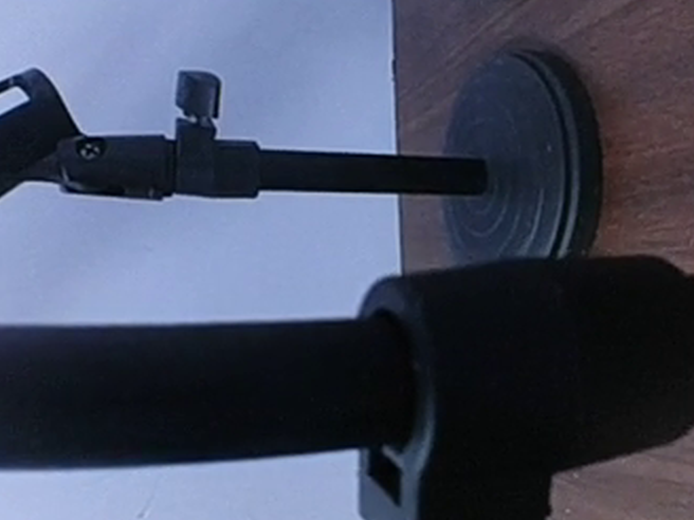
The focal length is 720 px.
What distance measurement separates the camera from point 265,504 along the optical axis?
19.01 inches

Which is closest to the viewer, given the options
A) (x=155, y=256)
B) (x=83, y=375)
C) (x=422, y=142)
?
(x=83, y=375)

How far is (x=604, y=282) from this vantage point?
6.7 cm

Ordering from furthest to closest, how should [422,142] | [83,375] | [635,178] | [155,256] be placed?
[155,256]
[422,142]
[635,178]
[83,375]

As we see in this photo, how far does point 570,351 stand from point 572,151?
207 mm

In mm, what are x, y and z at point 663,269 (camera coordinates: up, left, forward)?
(-1, -33, 70)

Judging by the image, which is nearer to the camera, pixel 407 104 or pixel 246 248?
pixel 407 104

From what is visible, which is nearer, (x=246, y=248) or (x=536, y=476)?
(x=536, y=476)

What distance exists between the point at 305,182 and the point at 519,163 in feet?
0.279

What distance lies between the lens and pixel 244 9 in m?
0.483

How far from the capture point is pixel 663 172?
0.225m

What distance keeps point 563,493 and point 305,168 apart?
174 mm

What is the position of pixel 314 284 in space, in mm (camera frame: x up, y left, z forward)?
(-17, 22, 494)

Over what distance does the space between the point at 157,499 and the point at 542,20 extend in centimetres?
38.5

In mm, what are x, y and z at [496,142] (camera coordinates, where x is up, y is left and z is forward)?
(49, -63, 295)

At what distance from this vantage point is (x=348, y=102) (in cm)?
50.2

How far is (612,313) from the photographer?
2.54 inches

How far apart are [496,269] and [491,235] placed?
0.239m

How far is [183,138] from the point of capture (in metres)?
0.254

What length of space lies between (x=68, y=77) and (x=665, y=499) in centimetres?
42.5

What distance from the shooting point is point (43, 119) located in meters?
0.245

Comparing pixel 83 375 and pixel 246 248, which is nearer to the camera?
pixel 83 375

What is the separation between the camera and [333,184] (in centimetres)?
27.9
